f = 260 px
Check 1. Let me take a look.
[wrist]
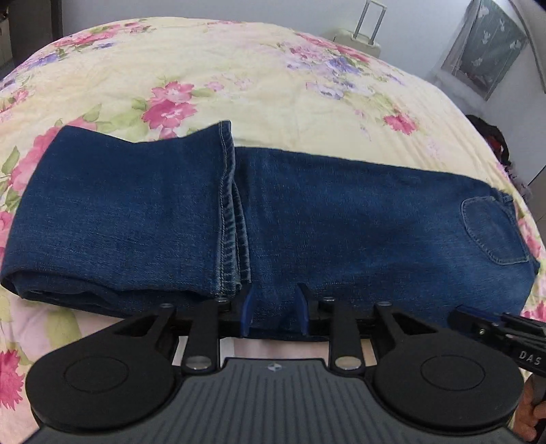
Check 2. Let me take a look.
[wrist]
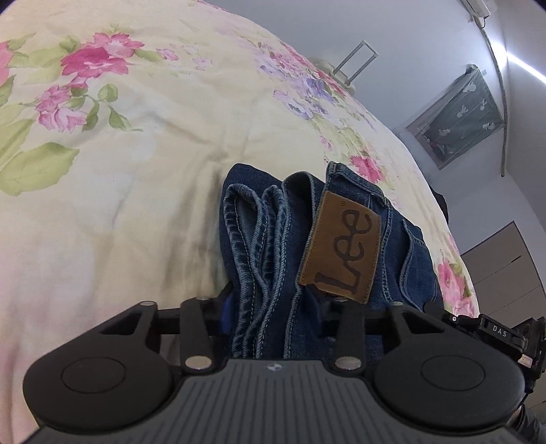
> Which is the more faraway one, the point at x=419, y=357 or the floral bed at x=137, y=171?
the floral bed at x=137, y=171
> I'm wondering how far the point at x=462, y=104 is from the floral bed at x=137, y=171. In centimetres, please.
roughly 277.4 centimeters
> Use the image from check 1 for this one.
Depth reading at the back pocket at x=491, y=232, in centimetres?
roughly 30.7 centimeters
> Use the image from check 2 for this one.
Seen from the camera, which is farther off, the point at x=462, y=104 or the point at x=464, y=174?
the point at x=464, y=174
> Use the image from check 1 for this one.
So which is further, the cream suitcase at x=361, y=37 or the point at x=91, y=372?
the cream suitcase at x=361, y=37
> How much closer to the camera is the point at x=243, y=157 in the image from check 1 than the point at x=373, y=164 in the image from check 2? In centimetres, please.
19.5 centimeters
